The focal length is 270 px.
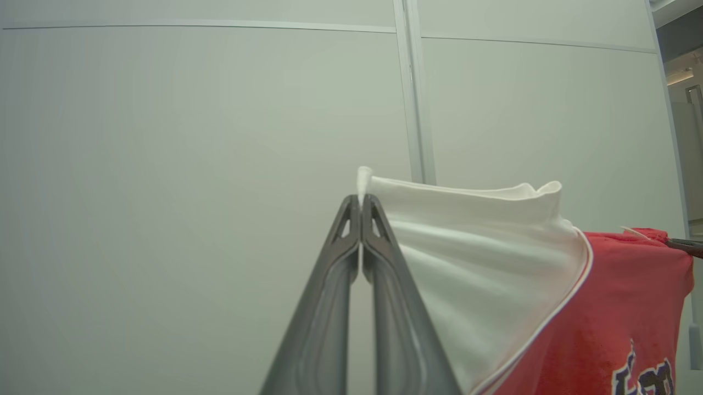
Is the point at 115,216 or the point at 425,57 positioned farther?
the point at 425,57

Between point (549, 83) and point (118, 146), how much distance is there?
930 mm

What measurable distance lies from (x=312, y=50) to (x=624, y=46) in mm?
837

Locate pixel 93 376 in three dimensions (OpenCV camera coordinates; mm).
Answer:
(-438, 320, 425)

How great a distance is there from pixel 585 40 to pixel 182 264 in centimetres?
106.3

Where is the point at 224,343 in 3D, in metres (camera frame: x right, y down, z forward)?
(-0.224, 0.277, 0.469)

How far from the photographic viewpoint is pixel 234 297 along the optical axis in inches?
18.89

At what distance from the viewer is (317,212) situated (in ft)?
1.704

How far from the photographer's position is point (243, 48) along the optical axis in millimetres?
518

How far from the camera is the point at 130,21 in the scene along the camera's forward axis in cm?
48.2

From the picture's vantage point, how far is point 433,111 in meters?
0.579

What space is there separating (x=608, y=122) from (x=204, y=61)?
95.4cm

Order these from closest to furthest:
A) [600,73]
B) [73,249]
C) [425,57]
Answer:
1. [73,249]
2. [425,57]
3. [600,73]

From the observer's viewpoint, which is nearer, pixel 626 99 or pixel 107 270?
pixel 107 270

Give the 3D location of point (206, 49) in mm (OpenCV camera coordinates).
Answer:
(-275, -267, 505)

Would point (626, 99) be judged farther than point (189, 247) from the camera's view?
Yes

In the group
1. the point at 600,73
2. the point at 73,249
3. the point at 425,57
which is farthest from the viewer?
the point at 600,73

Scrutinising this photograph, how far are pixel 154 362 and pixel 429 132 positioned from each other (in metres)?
0.674

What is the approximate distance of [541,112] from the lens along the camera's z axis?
0.627 meters

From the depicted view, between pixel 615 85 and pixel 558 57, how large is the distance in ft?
0.614

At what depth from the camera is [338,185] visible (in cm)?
52.9

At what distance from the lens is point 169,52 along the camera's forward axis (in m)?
0.492

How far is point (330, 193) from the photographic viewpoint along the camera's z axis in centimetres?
52.6
